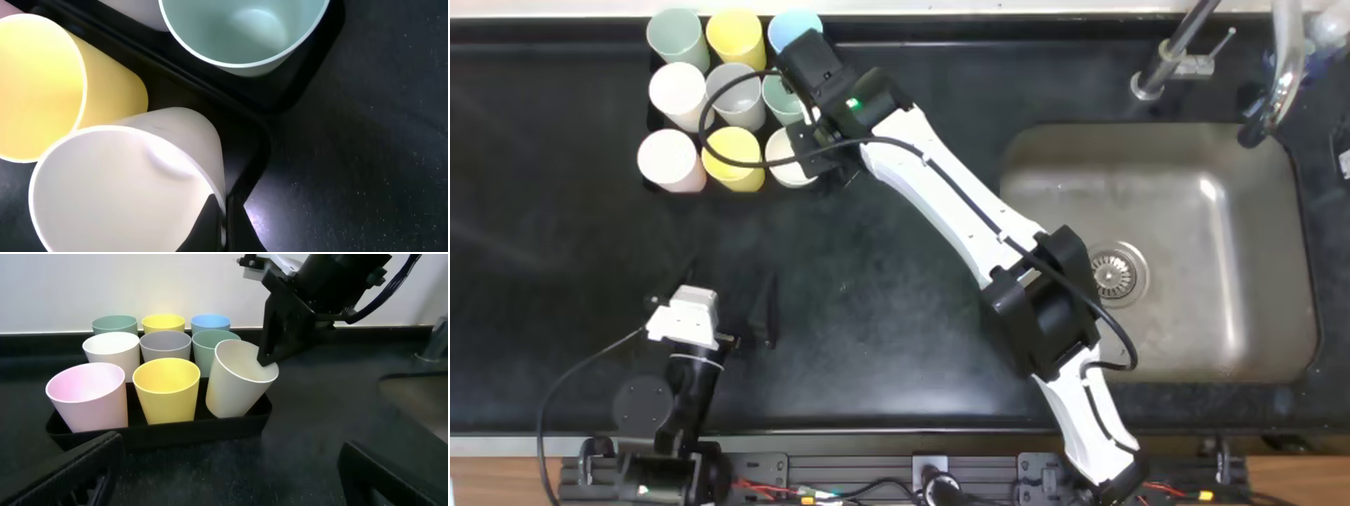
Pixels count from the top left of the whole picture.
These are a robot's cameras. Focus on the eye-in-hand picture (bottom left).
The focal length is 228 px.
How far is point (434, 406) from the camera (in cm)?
39.5
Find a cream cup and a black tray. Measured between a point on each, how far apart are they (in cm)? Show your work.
Cream cup: pixel (238, 387), depth: about 24.7 cm
Black tray: pixel (209, 428), depth: about 26.6 cm
Offset in the image plane: about 5.8 cm
Depth offset = 26.6 - 24.7 = 1.9 cm
Straight-line distance = sqrt(offset in the image plane^2 + depth offset^2) = sqrt(5.8^2 + 1.9^2) = 6.1 cm
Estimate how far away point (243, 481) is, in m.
0.24
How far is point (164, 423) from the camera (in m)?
0.25
